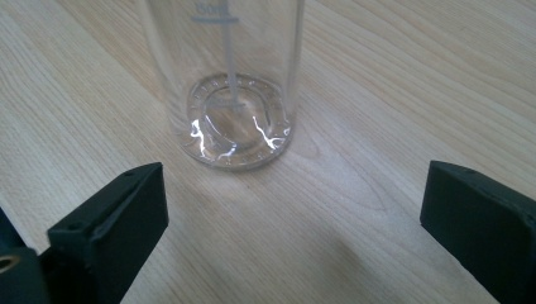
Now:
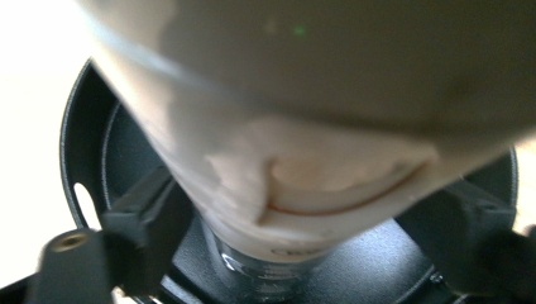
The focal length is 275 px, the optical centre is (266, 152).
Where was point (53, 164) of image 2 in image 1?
out of view
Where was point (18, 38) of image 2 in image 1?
out of view
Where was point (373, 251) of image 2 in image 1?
out of view
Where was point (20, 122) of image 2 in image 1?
out of view
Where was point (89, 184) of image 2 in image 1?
out of view
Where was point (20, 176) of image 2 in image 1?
out of view
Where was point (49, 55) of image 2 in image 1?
out of view
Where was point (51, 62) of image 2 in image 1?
out of view
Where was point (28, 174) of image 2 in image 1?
out of view
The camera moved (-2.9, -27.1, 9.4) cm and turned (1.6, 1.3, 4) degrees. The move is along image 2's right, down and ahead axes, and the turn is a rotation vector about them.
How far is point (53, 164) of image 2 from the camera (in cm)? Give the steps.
In image 1: out of view, so can't triangulate
Depth by eye ≈ 17.6 cm
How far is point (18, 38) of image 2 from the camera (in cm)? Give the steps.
In image 1: out of view, so can't triangulate
Depth by eye ≈ 22.4 cm
